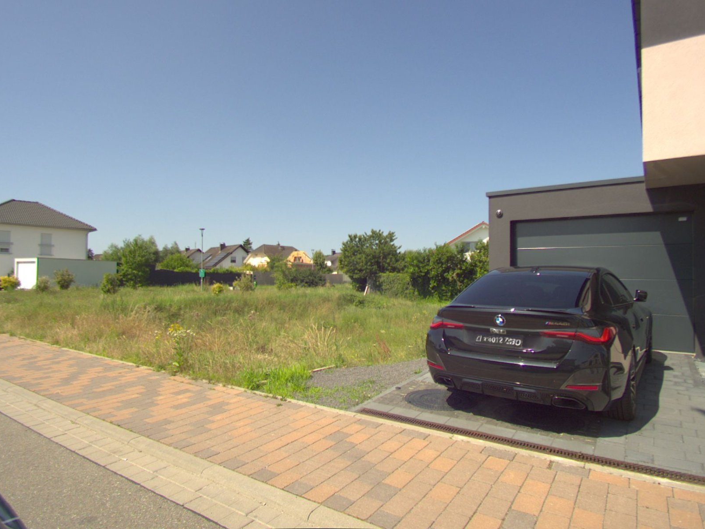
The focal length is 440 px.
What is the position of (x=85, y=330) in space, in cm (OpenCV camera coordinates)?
(-580, 139, 920)

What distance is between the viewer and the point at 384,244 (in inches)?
1835

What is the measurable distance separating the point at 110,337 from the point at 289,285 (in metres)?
24.2

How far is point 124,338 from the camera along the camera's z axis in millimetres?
9390

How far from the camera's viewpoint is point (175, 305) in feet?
66.5

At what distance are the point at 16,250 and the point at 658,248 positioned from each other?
4658 cm

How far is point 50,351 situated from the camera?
323 inches

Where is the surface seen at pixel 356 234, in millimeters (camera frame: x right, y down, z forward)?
(363, -3083, 46946)

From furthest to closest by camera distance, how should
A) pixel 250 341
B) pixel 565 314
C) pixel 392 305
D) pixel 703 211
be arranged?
1. pixel 392 305
2. pixel 250 341
3. pixel 703 211
4. pixel 565 314

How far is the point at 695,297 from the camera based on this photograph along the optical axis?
7247 mm

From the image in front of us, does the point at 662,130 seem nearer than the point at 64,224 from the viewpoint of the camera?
Yes

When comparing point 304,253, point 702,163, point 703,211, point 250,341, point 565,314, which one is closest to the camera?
point 565,314

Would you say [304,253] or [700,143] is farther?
[304,253]

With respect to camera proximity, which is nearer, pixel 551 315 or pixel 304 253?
pixel 551 315

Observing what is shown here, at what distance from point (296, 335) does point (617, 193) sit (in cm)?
1281

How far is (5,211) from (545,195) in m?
47.5

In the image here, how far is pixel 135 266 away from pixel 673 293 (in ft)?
121

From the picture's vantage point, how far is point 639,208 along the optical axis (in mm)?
7512

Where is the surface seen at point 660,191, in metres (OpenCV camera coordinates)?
(4.89, -1.13, 7.35)

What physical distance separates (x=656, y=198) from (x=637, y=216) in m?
0.43

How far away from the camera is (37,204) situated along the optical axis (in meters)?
43.2

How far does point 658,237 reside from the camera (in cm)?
753

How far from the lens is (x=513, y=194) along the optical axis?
8578 millimetres
